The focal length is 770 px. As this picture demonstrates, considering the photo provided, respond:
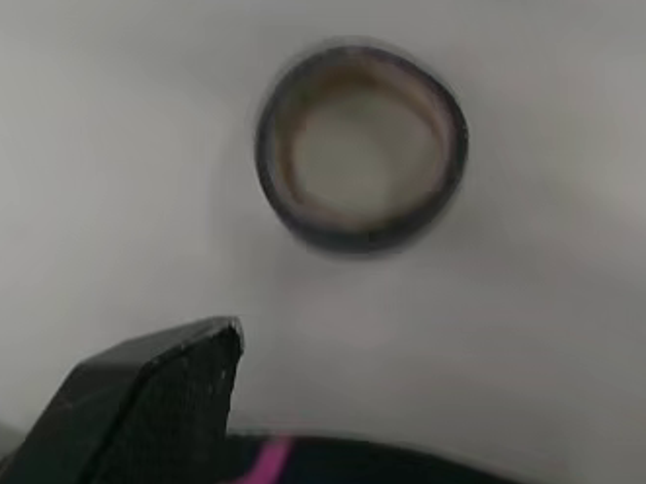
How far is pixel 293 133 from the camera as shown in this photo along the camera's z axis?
16.2cm

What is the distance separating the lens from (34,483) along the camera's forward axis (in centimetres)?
6.4

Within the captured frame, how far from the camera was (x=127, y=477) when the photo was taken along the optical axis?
0.228 ft

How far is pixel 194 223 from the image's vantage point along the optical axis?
16.2 centimetres

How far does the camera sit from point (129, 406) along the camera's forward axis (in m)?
0.072

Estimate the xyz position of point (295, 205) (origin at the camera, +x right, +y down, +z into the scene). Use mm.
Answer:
(-5, -7, 153)

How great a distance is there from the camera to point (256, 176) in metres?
0.164

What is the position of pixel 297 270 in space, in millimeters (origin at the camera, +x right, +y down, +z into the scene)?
(-5, 6, 157)

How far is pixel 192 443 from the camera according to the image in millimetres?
87

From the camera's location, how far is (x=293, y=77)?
0.159 meters

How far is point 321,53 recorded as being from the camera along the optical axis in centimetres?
15.9

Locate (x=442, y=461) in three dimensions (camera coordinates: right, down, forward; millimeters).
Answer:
(21, 39, 135)
